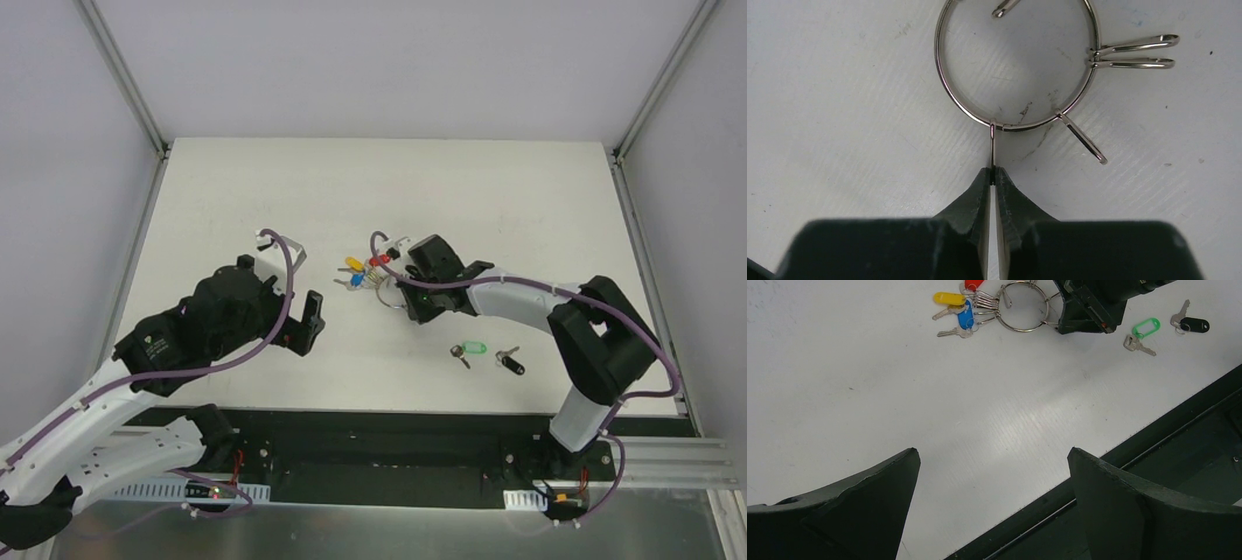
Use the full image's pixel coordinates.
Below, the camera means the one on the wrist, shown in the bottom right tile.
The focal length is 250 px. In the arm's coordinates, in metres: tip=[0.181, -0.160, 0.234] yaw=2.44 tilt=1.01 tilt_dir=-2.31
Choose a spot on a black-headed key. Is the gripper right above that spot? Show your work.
Black-headed key: pixel (1193, 323)
Where the gripper would land: (986, 455)
Offset right in the picture ≈ 0.326 m
Offset up in the picture ≈ 0.209 m
Picture right, in the arm's axes = (cos(yaw), sin(yaw)) = (cos(2.44), sin(2.44)) = (-0.764, 0.645)
Picture up, in the arm's axes = (-sin(yaw), cos(yaw)) = (-0.645, -0.764)
Move = offset right × picture right + offset up × picture up = 0.326 × (-0.764, 0.645) + 0.209 × (-0.645, -0.764) = (-0.384, 0.051) m
New position = tip + move = (0.181, -0.160) + (-0.384, 0.051) = (-0.203, -0.109) m
Distance to move = √((-0.384)² + 0.051²) = 0.387 m
Lined up (within 0.02 m)? 0.387 ≥ 0.02, so no
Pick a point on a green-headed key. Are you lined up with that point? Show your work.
Green-headed key: pixel (1146, 326)
Where the gripper would land: (986, 455)
Offset right in the picture ≈ 0.249 m
Offset up in the picture ≈ 0.203 m
Picture right, in the arm's axes = (cos(yaw), sin(yaw)) = (cos(2.44), sin(2.44)) = (-0.764, 0.645)
Picture up, in the arm's axes = (-sin(yaw), cos(yaw)) = (-0.645, -0.764)
Move = offset right × picture right + offset up × picture up = 0.249 × (-0.764, 0.645) + 0.203 × (-0.645, -0.764) = (-0.321, 0.006) m
New position = tip + move = (0.181, -0.160) + (-0.321, 0.006) = (-0.140, -0.154) m
Distance to move = √((-0.321)² + 0.006²) = 0.321 m
Lined up (within 0.02 m)? 0.321 ≥ 0.02, so no
